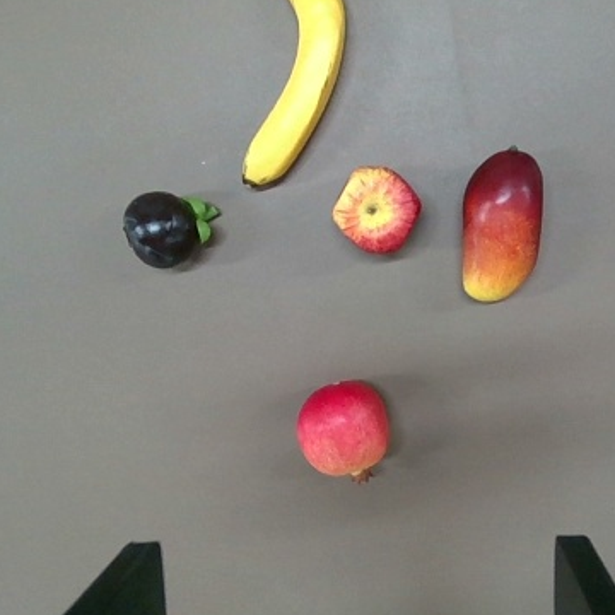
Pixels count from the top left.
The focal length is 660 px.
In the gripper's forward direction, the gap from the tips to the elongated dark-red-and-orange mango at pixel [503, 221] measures 13.8 in.
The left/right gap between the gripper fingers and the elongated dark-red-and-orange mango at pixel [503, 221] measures 3.3 in to the right.
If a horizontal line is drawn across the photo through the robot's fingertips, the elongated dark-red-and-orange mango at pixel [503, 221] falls above it.
